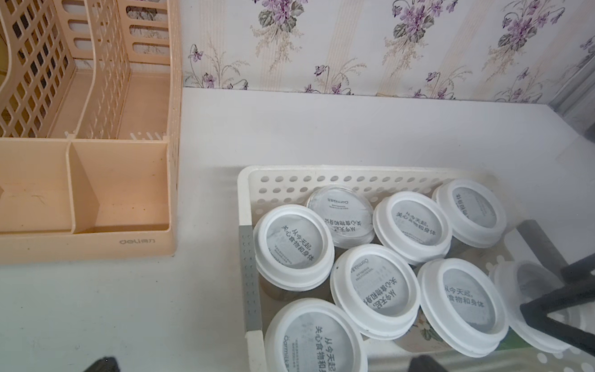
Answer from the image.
- Tell me which of the surface at 479,15 and the white perforated basket at 305,178 is more distant from the lens.
- The surface at 479,15 is deeper.
- Depth to the peach file organizer at 49,51, please. I need it in millimeters.
- Roughly 361 mm from the viewpoint.
- Please verify whether the lens is less than 140 mm from the surface at 273,280. Write 1 for yes and 0 for no.
- 0
- distance camera the surface at 551,356
I need it in millimeters.
- Looks like 296 mm.
- Could you estimate how far the surface at 415,20 is from the camera (millimeters)?
- That's 546 mm.
- Where along the depth axis is the surface at 135,262, counting from the camera (millimeters)?
- 285 mm, roughly.
